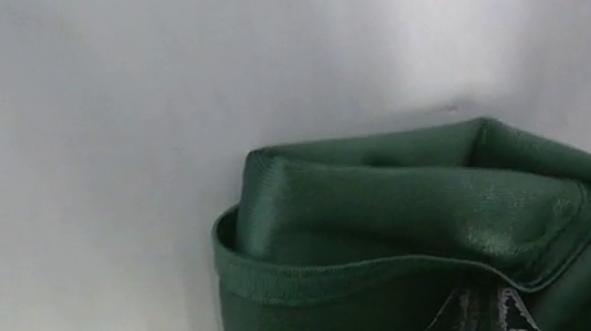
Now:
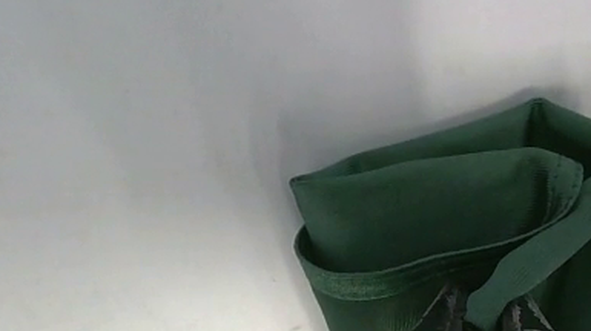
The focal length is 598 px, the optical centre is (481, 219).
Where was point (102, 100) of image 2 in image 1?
out of view
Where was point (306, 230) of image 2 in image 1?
moved
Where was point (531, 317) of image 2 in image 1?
on the gripper
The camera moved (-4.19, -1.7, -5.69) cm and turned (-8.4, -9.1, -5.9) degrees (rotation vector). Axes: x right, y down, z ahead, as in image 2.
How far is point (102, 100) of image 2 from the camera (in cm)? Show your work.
Match in image 1: out of view, so can't triangulate
Depth by eye ≈ 11.7 cm
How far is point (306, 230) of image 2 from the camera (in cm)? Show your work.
Match in image 1: it moved, so can't triangulate
Depth by eye ≈ 14.7 cm
